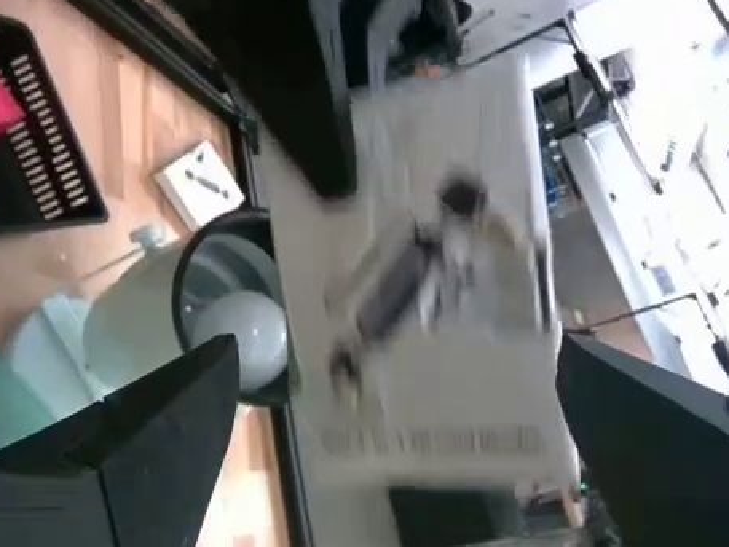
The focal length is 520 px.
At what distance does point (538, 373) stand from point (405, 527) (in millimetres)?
2716

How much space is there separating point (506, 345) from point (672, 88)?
4931mm

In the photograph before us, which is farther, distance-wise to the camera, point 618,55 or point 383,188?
point 618,55

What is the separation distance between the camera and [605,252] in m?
4.108

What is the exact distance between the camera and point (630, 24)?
4.148m

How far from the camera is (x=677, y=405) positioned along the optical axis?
72 millimetres

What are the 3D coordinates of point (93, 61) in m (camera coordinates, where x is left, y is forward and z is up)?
(0.266, 0.504, 0.208)

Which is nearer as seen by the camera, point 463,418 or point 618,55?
point 463,418

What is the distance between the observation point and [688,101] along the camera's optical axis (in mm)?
4117

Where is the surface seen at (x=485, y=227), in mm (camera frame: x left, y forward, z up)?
(-34, 148, 13)

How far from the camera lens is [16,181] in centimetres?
37.3

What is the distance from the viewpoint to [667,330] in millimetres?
3821

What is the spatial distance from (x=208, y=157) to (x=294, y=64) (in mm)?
532

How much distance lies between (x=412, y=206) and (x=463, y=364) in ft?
0.156

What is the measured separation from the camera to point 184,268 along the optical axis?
24.9cm

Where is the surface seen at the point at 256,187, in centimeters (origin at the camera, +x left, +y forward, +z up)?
(14.7, 70.5, 11.7)

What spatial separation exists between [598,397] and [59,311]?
364mm

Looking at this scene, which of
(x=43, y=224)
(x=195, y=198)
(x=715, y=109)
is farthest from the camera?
(x=715, y=109)

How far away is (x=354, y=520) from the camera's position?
221.3 centimetres

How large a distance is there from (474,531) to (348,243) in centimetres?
268.4

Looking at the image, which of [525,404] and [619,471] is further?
[525,404]

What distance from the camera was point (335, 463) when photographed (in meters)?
0.162

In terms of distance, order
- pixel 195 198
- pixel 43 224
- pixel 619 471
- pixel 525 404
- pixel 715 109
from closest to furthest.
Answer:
pixel 619 471, pixel 525 404, pixel 43 224, pixel 195 198, pixel 715 109
